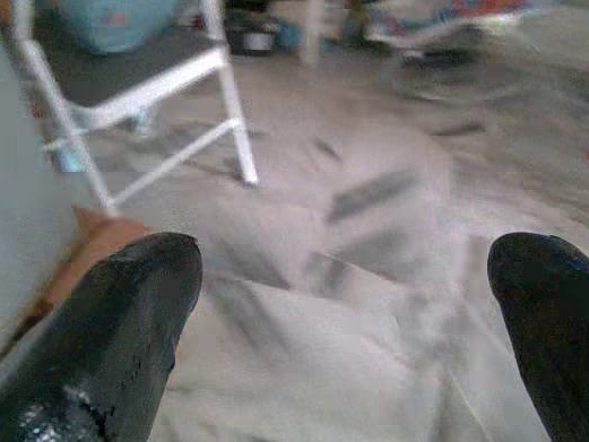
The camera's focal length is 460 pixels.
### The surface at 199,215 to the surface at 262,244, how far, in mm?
188 millimeters

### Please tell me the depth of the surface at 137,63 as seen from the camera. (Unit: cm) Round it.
89 centimeters

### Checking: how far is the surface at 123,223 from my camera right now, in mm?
865 millimeters

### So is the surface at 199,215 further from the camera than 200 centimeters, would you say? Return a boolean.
False

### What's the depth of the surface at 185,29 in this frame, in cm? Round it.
102 centimeters

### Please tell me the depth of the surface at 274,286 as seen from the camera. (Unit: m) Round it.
1.02 meters

